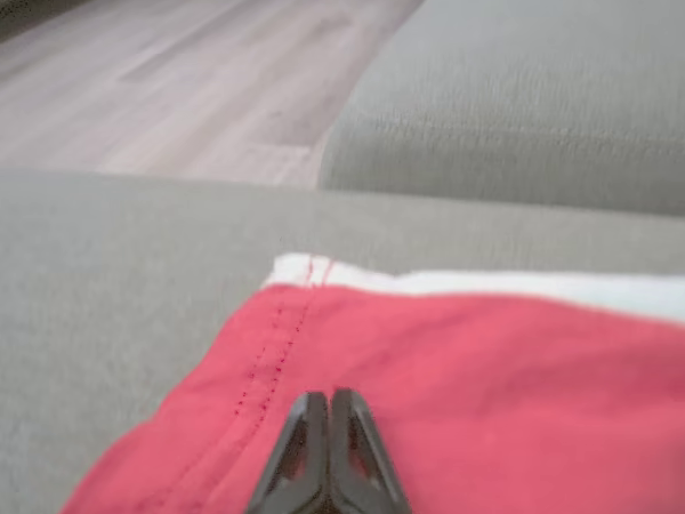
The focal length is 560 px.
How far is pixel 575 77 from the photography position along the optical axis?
42.0 centimetres

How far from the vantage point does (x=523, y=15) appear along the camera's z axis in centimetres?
50.3

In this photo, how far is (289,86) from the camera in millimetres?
1472

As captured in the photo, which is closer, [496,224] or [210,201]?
[496,224]

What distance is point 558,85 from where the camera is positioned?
16.48 inches

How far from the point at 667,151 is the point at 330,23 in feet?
5.341

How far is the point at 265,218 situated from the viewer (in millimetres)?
262

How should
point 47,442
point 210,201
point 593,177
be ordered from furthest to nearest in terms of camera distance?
point 593,177 → point 210,201 → point 47,442

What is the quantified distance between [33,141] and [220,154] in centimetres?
51.6

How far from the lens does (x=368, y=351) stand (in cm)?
13.3

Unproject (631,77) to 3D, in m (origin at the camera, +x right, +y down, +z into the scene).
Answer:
(0.193, -0.118, 0.410)

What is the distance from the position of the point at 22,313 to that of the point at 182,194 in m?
0.110

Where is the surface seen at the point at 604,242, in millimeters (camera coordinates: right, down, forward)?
(102, -5, 228)

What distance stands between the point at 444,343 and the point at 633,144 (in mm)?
308

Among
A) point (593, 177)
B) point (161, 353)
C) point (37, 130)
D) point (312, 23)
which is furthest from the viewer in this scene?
point (312, 23)

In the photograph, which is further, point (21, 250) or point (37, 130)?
point (37, 130)

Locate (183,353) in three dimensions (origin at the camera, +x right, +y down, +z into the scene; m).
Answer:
(-0.051, 0.031, 0.178)

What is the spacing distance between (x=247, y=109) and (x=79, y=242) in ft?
3.917

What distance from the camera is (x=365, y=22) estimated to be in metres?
1.834

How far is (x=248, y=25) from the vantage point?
6.357 ft

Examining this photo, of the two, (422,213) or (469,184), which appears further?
(469,184)

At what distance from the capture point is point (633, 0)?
494 millimetres

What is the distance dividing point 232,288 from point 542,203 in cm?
26.3
